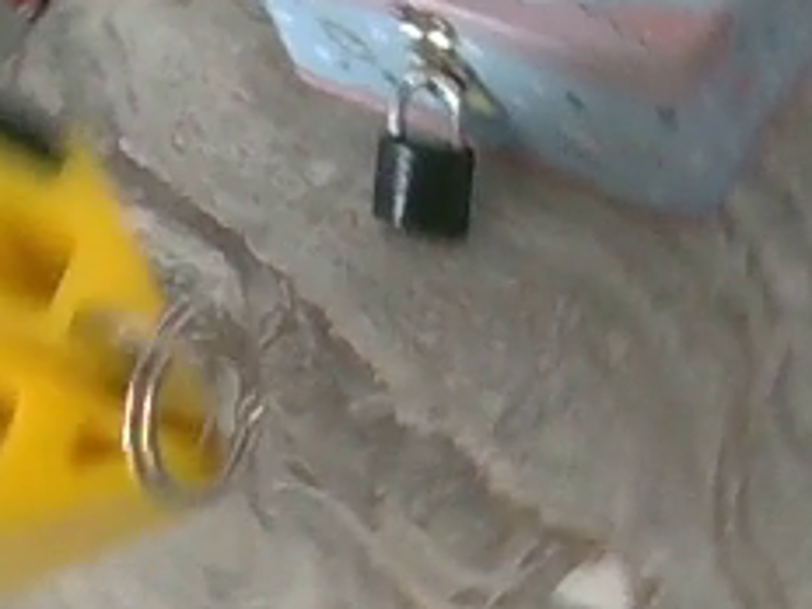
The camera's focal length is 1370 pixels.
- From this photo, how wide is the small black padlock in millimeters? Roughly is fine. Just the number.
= 31
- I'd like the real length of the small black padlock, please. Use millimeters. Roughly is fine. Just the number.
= 53
